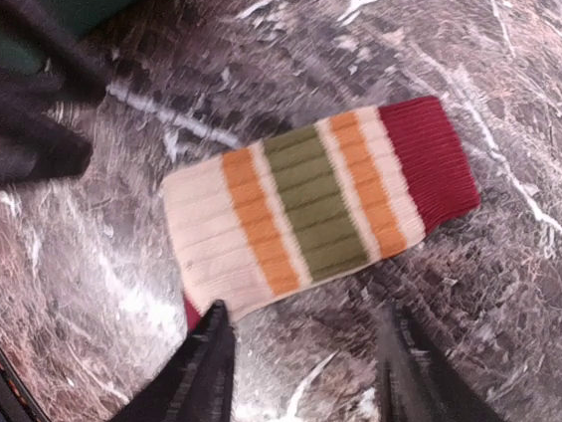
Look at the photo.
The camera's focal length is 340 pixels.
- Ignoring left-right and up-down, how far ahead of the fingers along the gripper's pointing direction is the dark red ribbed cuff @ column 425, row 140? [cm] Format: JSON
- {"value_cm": 11.7}
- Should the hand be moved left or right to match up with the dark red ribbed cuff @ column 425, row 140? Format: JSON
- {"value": "right"}
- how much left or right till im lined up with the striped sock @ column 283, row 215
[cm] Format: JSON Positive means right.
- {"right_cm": -1.1}
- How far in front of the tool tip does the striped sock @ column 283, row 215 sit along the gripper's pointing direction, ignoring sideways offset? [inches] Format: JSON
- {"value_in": 3.5}
